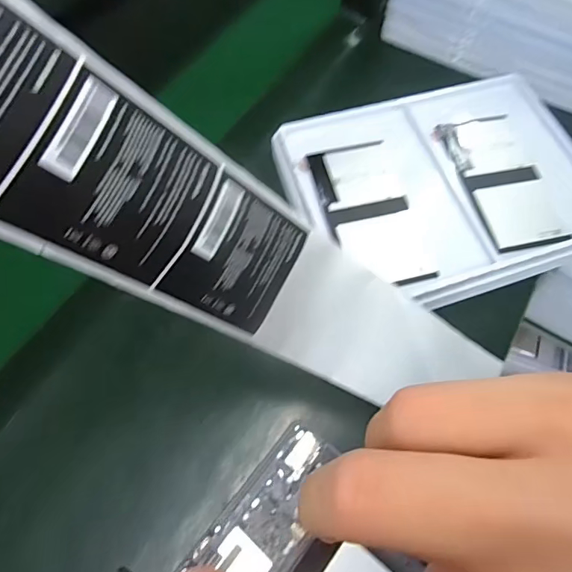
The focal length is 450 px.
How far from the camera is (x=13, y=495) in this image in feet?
1.30

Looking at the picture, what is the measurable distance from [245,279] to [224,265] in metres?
0.02

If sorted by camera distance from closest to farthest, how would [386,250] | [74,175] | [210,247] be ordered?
[74,175] < [210,247] < [386,250]

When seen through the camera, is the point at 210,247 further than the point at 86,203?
Yes

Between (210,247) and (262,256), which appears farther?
(262,256)

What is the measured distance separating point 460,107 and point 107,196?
46.0 cm

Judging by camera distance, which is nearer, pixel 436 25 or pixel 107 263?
pixel 107 263

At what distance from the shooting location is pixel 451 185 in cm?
46.9

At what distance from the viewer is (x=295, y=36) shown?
24.61 inches

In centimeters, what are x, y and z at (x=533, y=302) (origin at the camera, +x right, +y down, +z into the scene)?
(36.2, 2.3, 63.4)

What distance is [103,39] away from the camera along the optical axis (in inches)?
24.34

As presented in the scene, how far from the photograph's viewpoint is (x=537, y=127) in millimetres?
503

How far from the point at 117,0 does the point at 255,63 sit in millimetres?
234

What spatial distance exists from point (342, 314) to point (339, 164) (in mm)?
209

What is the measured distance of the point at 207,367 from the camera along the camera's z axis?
0.45 m

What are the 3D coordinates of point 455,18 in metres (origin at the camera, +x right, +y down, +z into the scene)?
(0.221, -0.349, 0.548)

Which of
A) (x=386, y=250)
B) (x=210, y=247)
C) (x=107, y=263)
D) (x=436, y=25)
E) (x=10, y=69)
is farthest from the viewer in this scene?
(x=436, y=25)

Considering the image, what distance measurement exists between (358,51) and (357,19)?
0.151 feet

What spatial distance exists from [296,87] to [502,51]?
0.27 meters

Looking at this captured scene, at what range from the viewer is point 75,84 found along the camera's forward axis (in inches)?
7.63

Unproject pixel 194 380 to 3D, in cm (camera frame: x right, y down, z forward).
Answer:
(-8.4, 8.7, 44.2)

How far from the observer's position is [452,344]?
40.3 cm

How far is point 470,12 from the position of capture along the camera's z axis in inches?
20.95
